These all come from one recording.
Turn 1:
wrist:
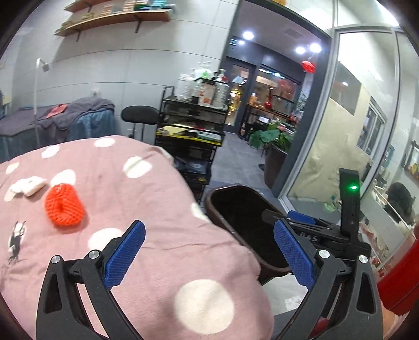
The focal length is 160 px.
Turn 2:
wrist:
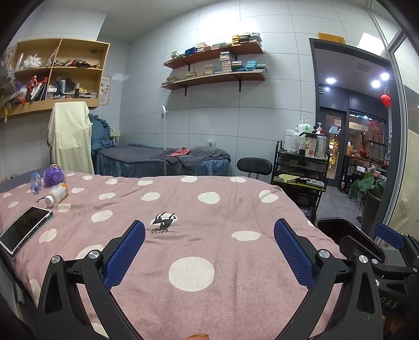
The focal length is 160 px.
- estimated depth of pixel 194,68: 161.6 centimeters
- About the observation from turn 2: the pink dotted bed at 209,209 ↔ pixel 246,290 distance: 29.4 centimeters
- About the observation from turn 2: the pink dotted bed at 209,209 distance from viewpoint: 45.3 centimeters
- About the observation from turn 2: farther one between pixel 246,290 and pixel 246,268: pixel 246,268
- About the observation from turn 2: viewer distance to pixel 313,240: 26.0 centimeters
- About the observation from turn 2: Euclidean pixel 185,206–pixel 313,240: 34.0 centimeters
